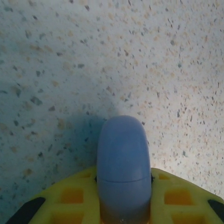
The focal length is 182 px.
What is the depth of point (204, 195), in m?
0.066
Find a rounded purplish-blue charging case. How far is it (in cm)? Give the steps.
Location: (123, 163)
Endpoints: (97, 169), (150, 167)
Span in pixels = sqrt((150 - 97)^2 + (169 - 167)^2) = 53 px
True span: about 2.0 cm
Depth = focal length * true span / span in pixels = 182 * 2.0 / 53 = 6.9 cm
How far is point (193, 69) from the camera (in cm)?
14.6
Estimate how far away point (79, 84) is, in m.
0.094
